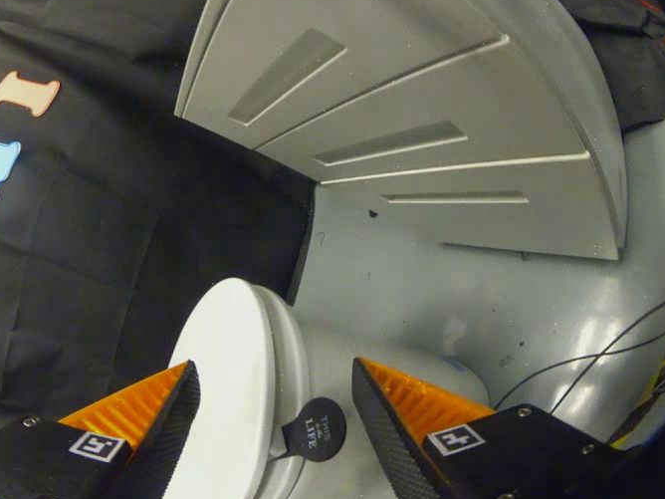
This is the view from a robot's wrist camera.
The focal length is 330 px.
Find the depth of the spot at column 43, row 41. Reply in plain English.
In this image, the depth of the spot at column 43, row 41 is roughly 561 mm.
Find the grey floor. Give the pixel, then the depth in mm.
column 499, row 296, 459 mm
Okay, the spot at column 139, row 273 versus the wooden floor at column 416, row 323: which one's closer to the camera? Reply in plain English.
I don't see the wooden floor anywhere in the frame.
